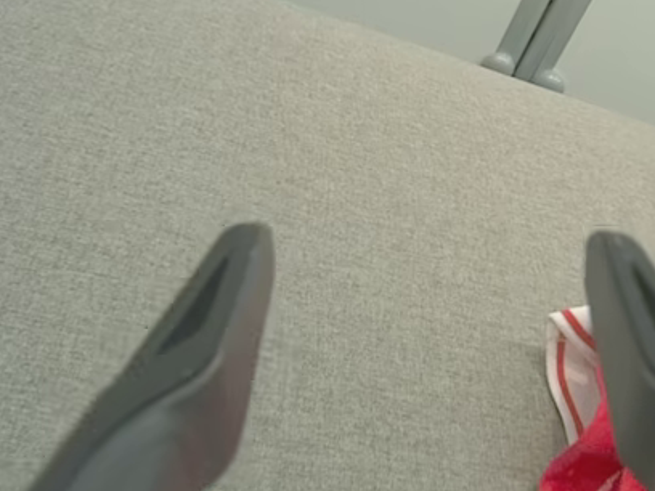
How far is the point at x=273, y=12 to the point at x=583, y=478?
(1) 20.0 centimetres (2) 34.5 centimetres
(2)
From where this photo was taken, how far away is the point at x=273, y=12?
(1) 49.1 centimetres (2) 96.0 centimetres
(1)
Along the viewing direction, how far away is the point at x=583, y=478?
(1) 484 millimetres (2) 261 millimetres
(2)
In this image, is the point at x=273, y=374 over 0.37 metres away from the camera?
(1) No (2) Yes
(1)
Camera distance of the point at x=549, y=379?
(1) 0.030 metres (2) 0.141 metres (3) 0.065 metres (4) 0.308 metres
(4)
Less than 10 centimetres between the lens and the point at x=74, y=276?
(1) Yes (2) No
(2)
